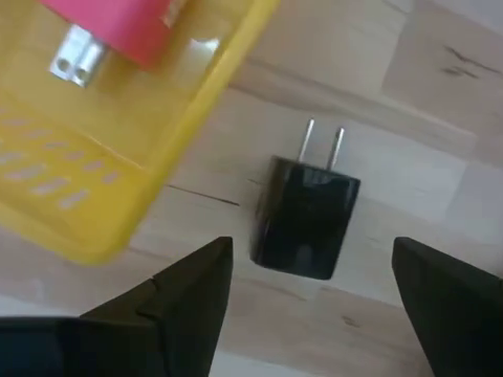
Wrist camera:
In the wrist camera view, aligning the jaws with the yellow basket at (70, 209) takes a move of 6.9 centimetres left and 1.8 centimetres up.
